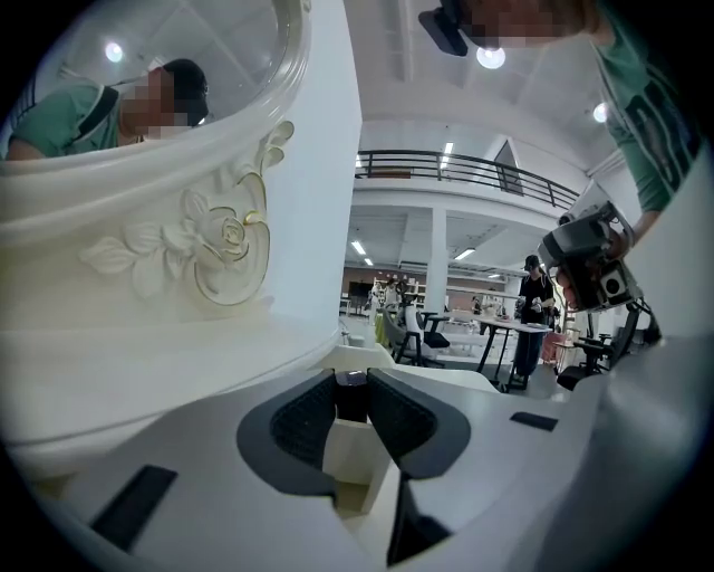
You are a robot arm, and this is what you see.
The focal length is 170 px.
From the camera, how far is the small dark tube located at (349, 397)? I need it in m. Roughly is fine.
0.1 metres

How far is it from the carved rose located at (231, 237) over to the spot at pixel (475, 220)? I need it in m. Roughly is fine.
3.3 metres

Please compute the straight-line distance between the spot at pixel (494, 172) and the small dark tube located at (349, 397). I need it in m. Roughly is fine.
4.1 metres

how far is the spot at pixel (432, 180) from the spot at pixel (469, 339) in real life
I need it in m. Roughly is fine.
2.6 metres

Compare the depth of the spot at pixel (475, 220) and the spot at pixel (230, 210); which is closer to the camera?
the spot at pixel (230, 210)

The carved rose located at (231, 237): less than 0.3 metres from camera? (yes/no)
yes

Does the spot at pixel (221, 229) appear closer to the camera than the spot at pixel (469, 339) in this picture? (yes/no)
yes

What's the depth to the spot at pixel (432, 180)? I need it in m. Roughly is fine.
2.2 metres

